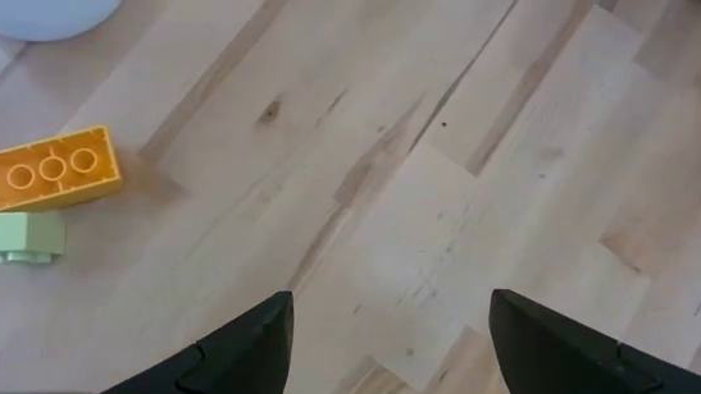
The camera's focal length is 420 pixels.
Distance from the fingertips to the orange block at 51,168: 0.22 metres.
